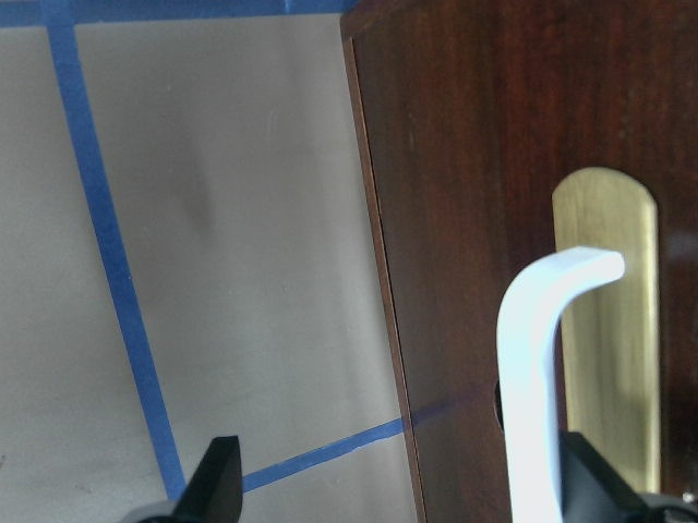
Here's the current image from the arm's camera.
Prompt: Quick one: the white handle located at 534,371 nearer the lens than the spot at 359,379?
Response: yep

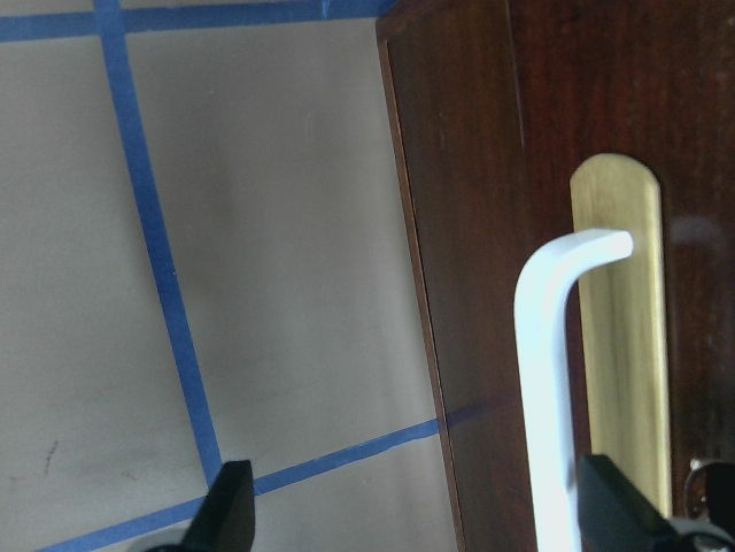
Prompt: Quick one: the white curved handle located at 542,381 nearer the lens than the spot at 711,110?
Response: nope

